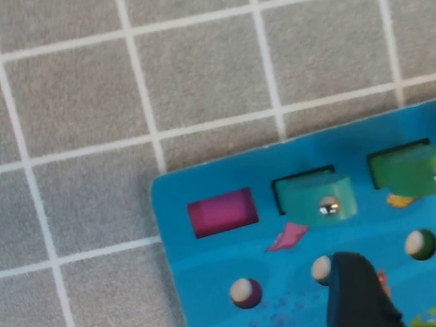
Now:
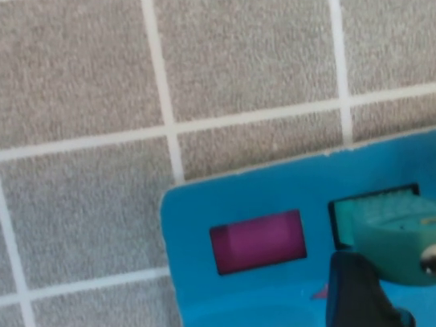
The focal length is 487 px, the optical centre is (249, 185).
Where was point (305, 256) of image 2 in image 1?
[257, 221]
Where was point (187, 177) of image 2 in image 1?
[168, 170]
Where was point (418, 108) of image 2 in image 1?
[331, 112]
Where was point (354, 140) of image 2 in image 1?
[287, 137]
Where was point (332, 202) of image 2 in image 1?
[274, 181]
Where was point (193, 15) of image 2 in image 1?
[165, 58]
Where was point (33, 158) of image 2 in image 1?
[58, 162]
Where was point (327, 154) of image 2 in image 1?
[267, 148]
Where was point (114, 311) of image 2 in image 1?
[121, 270]
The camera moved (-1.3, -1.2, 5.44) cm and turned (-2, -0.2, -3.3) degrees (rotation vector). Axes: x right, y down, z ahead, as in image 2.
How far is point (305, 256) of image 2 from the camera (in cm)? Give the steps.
In image 1: (257, 221)
Lens distortion: small
Without the rotation = (257, 221) rotated by (2, 0.2, 3.3) degrees = (257, 204)
Parallax in y = 204 - 256 = -52 px
Pixels from centre = 204 - 185 = 19 px
Depth = (focal length * move down - pixels from centre * move ahead) / parallax = (487 * (-1.2) - 19 * 5.44) / (-52) = (-584.4 - 103.36) / (-52) = -687.76 / (-52) = 13.2 cm
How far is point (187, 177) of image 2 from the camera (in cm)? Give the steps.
In image 1: (168, 170)
Lens distortion: small
Without the rotation = (168, 170) rotated by (2, 0.2, 3.3) degrees = (171, 148)
Parallax in y = 148 - 177 = -29 px
Pixels from centre = 148 - 185 = -37 px
Depth = (focal length * move down - pixels from centre * move ahead) / parallax = (487 * (-1.2) - (-37) * 5.44) / (-29) = (-584.4 - (-201.28)) / (-29) = -383.12 / (-29) = 13.2 cm
